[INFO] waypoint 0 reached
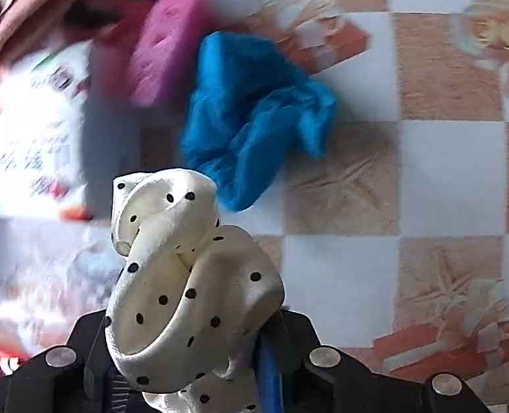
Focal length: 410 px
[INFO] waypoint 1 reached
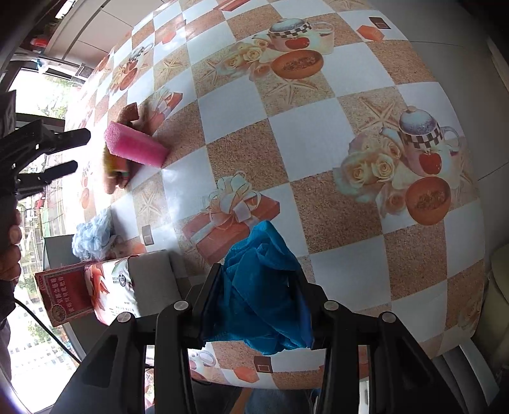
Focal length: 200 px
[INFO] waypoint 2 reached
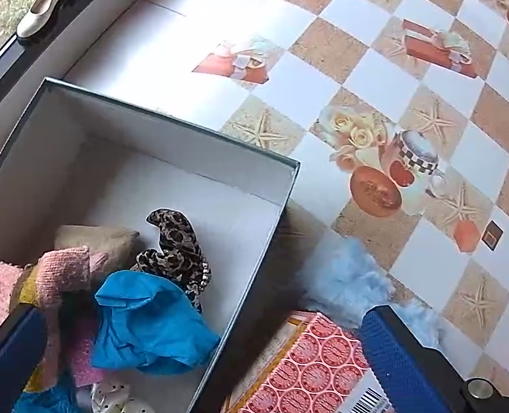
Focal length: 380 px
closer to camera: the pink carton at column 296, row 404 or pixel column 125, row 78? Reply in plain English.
The pink carton at column 296, row 404 is in front.
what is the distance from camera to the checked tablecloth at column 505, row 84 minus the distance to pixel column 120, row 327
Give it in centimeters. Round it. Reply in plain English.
15 cm behind.
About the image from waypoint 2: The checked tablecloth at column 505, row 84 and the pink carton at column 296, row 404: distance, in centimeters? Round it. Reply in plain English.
It comes to 41 cm.
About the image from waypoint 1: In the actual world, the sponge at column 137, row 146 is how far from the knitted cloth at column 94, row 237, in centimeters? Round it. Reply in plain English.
roughly 16 cm
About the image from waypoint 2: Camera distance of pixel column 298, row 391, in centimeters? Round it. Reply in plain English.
Roughly 15 cm.
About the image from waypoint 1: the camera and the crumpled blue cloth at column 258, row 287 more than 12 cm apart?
no
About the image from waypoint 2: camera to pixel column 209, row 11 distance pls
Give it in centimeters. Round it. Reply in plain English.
The camera is 104 cm from pixel column 209, row 11.
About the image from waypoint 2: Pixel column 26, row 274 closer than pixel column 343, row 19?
yes
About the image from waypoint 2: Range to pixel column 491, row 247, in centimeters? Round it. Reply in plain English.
The depth is 31 cm.
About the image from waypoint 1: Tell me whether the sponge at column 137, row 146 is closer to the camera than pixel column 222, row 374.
yes
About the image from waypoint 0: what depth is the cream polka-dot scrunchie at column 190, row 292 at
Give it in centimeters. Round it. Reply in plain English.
It's roughly 9 cm from the lens.
